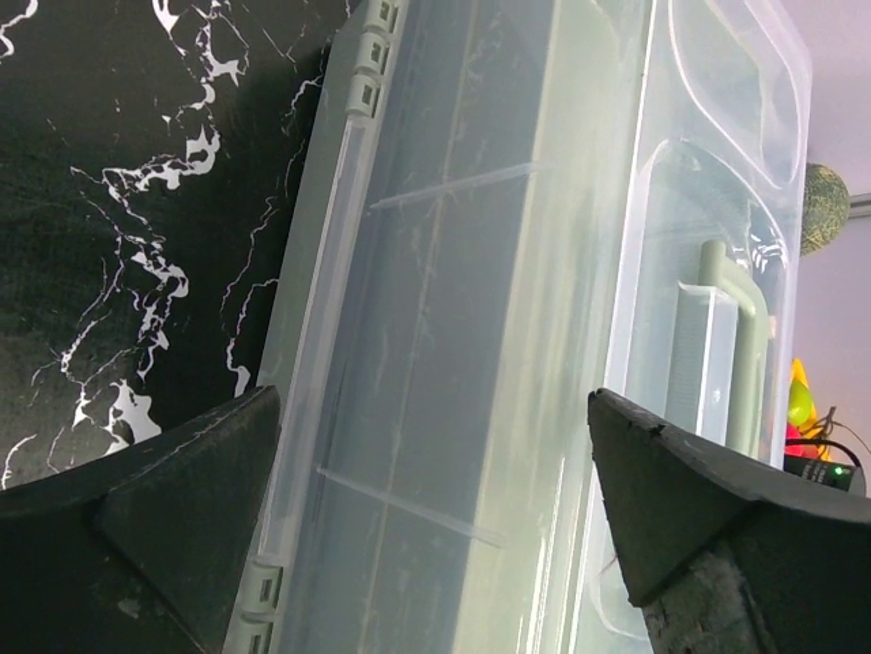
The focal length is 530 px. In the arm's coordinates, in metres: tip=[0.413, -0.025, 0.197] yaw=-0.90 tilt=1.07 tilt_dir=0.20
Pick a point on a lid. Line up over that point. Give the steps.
Lid: at (708, 165)
Where the gripper would land: (296, 383)
Gap right in the picture ≈ 0.138 m
Gap up in the picture ≈ 0.096 m
Picture right, in the arm's axes = (cos(yaw), sin(yaw)) = (cos(-0.90), sin(-0.90)) = (0.622, -0.783)
Picture up, in the arm's axes = (-sin(yaw), cos(yaw)) = (0.783, 0.622)
Move = gap right · picture right + gap up · picture up = 0.138 · (0.622, -0.783) + 0.096 · (0.783, 0.622) = (0.161, -0.048) m
Target = tip + move = (0.413, -0.025) + (0.161, -0.048) = (0.574, -0.073) m
Distance to move = √(0.161² + (-0.048)²) = 0.168 m
Lined up to begin with (within 0.02 m)? 0.168 ≥ 0.02, so no
